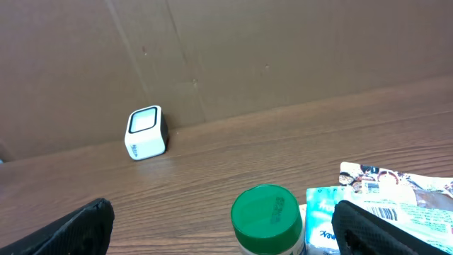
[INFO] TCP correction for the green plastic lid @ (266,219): 38 millimeters to the right, then 92 millimeters down
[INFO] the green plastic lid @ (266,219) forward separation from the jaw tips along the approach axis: 82 millimeters
